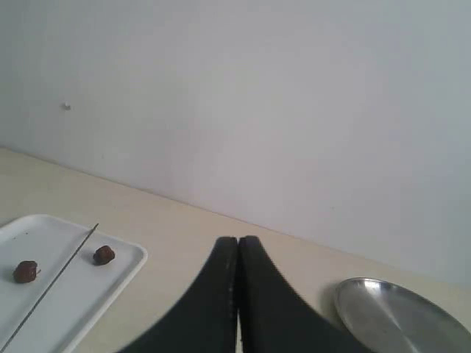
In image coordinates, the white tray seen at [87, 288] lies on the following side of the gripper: left.
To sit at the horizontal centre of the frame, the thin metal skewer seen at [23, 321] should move right.
